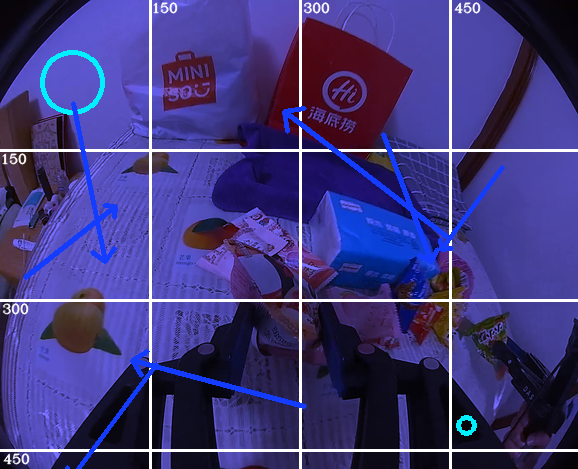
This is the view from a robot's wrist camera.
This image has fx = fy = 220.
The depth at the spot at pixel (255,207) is 25.6 centimeters.
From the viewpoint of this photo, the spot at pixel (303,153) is 39.3 centimeters away.
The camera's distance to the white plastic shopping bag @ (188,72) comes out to 23.4 centimeters.
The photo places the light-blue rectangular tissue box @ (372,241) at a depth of 20.5 centimeters.
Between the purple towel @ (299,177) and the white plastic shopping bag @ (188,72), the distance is 25.6 centimeters.
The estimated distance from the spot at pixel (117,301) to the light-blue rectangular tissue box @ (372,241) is 24.0 centimeters.
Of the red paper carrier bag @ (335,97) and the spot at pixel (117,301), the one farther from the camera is the red paper carrier bag @ (335,97).
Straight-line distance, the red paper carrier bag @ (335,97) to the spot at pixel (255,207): 27.0 centimeters.
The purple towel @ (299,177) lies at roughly 34.4 centimeters from the camera.
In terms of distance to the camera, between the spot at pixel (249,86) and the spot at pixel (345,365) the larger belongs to the spot at pixel (249,86).
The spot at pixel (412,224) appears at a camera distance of 26.0 centimeters.
